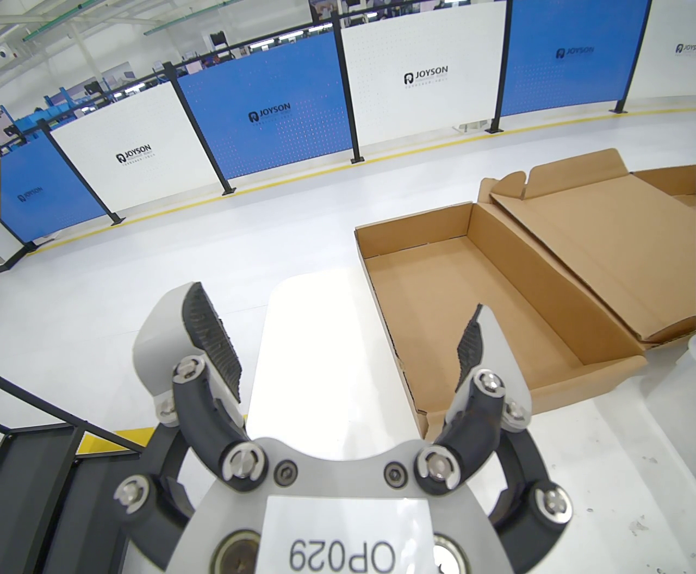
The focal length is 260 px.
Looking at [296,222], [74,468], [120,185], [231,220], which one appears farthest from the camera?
[120,185]

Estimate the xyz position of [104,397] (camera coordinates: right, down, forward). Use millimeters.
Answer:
(-1190, 540, 1260)

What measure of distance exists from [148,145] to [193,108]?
1.986ft

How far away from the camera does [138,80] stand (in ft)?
7.18

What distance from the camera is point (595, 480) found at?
8.18 inches

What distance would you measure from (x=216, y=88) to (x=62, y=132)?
1577 mm

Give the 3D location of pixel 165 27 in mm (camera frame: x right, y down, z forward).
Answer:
(-1977, -3037, 2697)

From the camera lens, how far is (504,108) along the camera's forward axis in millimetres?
2500

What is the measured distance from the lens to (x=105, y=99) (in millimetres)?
2208

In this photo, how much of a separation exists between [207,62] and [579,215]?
3050 mm

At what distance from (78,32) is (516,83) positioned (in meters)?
4.95

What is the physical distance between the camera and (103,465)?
35.53 inches

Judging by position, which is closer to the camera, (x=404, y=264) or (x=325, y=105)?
(x=404, y=264)

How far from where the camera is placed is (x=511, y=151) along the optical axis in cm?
222.8

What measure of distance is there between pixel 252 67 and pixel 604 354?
2.95m

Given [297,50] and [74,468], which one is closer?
[74,468]

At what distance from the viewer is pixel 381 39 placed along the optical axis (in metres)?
2.07

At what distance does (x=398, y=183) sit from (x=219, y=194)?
1.89 metres

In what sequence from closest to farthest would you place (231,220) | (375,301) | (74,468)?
(375,301)
(74,468)
(231,220)

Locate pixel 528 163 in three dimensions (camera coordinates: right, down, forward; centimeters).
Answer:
(154.5, -103.3, 202.4)

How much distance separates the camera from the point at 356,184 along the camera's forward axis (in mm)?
2328

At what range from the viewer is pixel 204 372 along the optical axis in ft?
0.27
